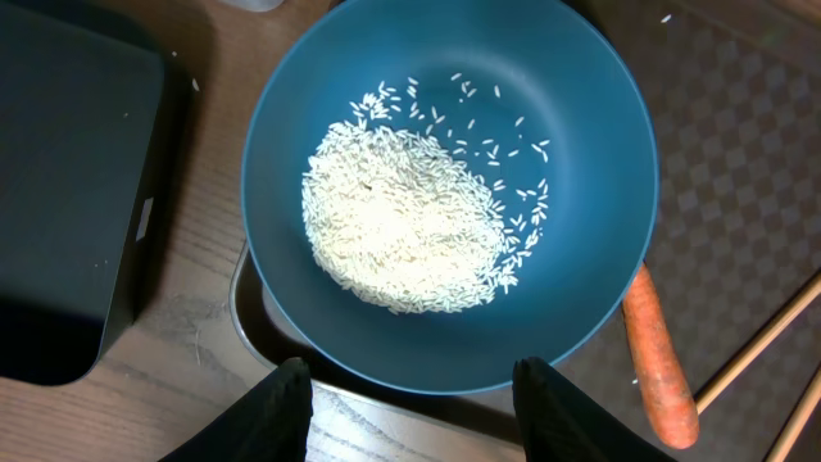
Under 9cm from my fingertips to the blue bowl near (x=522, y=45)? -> no
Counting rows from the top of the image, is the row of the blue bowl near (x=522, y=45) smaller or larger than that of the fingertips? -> smaller
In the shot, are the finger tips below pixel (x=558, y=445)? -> no
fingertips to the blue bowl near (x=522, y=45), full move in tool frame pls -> right 5.7cm, up 6.4cm, forward 16.6cm
